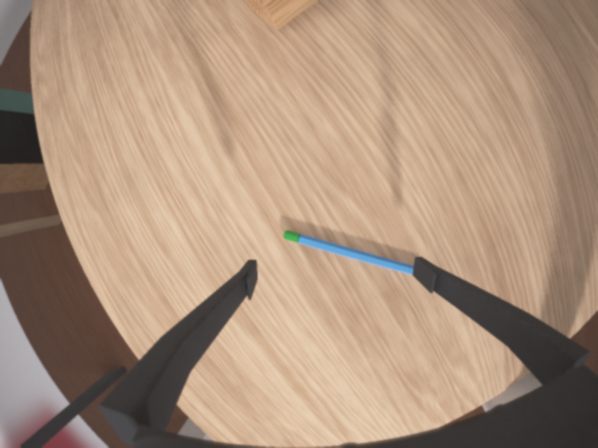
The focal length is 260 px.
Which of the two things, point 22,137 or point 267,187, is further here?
point 22,137

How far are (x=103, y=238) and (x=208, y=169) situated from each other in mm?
155

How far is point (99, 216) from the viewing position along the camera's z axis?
0.225 metres

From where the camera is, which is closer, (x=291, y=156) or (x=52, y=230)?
(x=291, y=156)

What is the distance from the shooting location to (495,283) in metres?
0.174

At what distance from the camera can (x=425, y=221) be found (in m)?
0.178

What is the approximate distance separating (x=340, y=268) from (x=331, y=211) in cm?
4.3

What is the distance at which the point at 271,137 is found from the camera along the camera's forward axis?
0.186 metres

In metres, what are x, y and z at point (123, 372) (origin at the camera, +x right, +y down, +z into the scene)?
(-1.384, 1.177, 1.511)

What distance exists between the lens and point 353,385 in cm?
20.8

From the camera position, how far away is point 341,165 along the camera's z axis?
18.2cm

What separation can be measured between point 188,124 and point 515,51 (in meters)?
0.298

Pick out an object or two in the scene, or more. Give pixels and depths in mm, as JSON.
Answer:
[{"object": "pencil", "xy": [348, 252], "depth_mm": 183}]

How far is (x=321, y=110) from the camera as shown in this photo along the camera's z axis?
17.8 cm

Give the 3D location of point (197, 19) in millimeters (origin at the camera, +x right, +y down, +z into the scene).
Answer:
(-94, -190, 178)

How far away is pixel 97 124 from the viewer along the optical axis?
21.0cm

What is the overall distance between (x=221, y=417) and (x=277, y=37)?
0.392 meters

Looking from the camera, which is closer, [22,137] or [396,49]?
[396,49]
